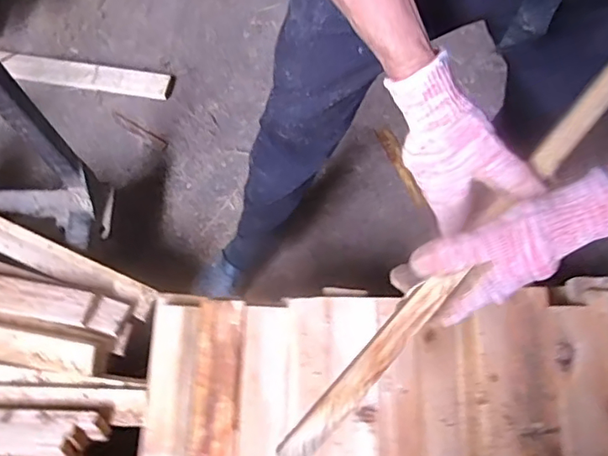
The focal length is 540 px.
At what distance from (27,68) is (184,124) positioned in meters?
0.386

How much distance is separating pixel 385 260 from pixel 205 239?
37.5 cm

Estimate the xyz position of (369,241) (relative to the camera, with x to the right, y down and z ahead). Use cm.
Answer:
(13.6, 3.0, 113.3)

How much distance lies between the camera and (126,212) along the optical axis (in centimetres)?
112.3

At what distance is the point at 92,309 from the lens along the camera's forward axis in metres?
0.832

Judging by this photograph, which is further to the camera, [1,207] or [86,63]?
[86,63]

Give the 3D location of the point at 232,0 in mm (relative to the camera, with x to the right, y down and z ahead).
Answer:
(-173, -540, 1341)

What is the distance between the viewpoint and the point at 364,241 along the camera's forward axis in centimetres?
113.3

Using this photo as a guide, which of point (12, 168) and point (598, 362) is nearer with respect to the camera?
point (598, 362)

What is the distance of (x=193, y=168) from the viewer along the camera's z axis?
1.170 meters

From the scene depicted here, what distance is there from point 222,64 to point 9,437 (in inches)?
35.02

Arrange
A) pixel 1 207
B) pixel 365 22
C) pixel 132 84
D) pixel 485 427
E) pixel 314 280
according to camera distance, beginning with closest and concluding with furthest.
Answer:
pixel 365 22, pixel 485 427, pixel 1 207, pixel 314 280, pixel 132 84

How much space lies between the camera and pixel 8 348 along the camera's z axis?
2.643ft

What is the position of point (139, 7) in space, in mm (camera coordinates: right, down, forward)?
(-392, -520, 1329)

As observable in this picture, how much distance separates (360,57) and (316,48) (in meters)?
0.053

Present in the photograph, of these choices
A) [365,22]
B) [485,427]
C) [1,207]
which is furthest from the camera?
[1,207]

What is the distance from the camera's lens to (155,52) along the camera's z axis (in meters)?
1.270

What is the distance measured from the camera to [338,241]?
1.130 meters

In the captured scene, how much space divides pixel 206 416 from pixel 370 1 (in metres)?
0.447

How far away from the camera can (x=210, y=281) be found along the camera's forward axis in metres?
1.029

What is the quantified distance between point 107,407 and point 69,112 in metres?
0.720

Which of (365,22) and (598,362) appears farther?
(598,362)

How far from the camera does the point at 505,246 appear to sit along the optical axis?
38.4 centimetres
